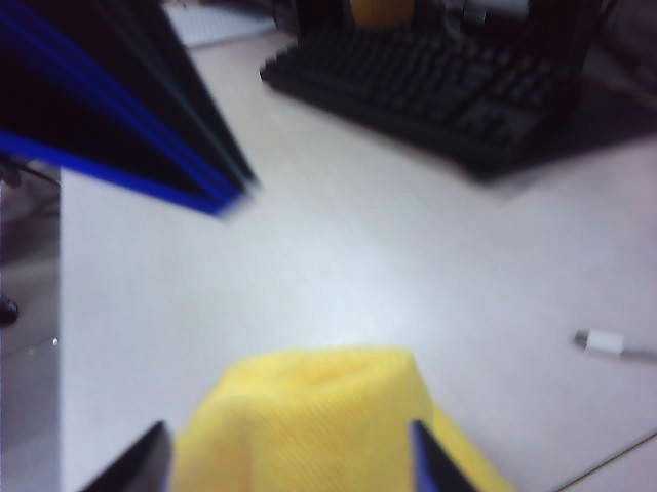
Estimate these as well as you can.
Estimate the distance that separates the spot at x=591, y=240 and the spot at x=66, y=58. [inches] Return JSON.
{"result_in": 15.1}

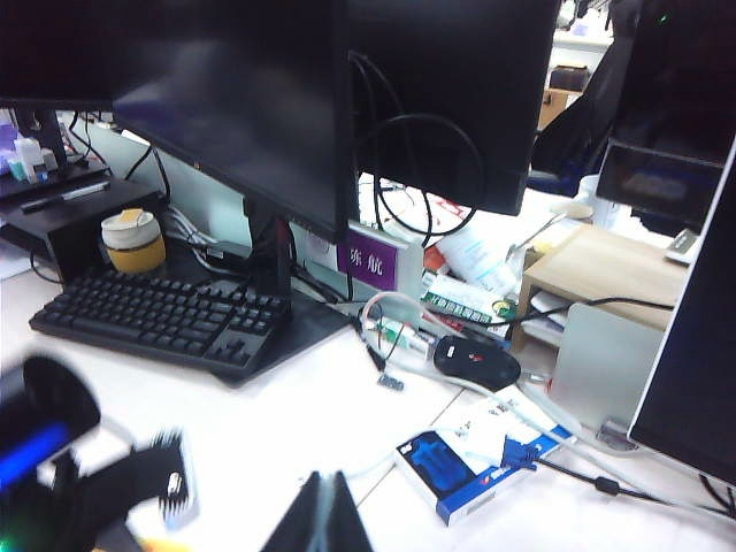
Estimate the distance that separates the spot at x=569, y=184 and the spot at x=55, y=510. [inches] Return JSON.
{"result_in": 59.5}

